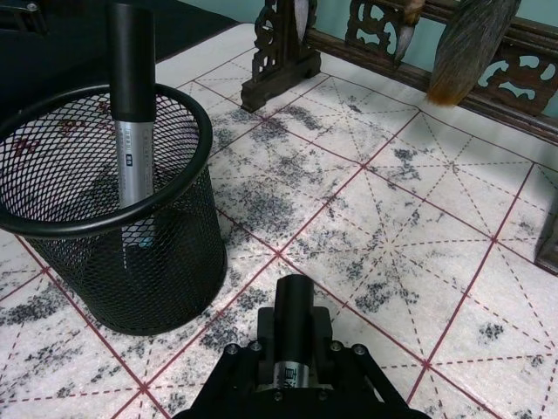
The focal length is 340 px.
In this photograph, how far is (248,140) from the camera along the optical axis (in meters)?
0.278

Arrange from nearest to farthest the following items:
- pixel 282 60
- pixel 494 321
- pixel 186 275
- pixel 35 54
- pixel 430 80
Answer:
pixel 186 275 → pixel 494 321 → pixel 430 80 → pixel 282 60 → pixel 35 54

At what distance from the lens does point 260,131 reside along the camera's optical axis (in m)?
0.286

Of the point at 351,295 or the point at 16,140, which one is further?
the point at 351,295

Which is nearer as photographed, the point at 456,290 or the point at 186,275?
the point at 186,275

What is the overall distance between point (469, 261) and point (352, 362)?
0.121m

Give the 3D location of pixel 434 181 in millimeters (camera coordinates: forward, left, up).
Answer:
(249, -115, 21)

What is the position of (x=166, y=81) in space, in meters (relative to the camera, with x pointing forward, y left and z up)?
(0.335, 0.109, 0.125)

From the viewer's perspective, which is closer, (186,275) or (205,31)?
(186,275)

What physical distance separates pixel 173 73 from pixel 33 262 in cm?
22.4

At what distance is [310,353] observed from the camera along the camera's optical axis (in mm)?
146

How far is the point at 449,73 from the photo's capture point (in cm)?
19.7

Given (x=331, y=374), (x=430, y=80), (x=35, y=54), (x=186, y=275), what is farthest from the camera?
(x=35, y=54)

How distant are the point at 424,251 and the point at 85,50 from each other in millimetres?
399

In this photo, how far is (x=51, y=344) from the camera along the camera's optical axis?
0.173 m

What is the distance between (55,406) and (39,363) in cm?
2.4

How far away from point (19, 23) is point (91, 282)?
0.522 feet

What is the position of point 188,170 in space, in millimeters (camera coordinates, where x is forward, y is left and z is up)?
(121, 31, 14)

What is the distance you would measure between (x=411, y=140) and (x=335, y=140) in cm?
6.2

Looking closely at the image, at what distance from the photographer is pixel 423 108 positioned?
1.007ft

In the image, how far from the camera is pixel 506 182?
25.0 centimetres

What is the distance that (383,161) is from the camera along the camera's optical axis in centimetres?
26.2

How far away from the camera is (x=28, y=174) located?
155 mm
